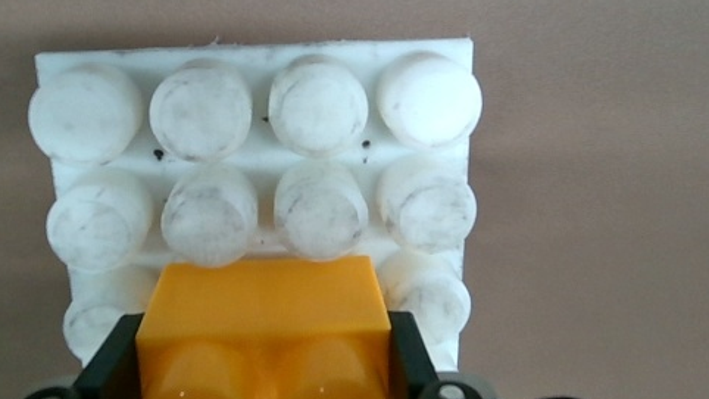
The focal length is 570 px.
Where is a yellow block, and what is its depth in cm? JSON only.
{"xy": [266, 343], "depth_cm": 13.9}
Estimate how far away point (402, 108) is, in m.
0.152
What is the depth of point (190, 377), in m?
0.129
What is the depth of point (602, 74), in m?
0.179
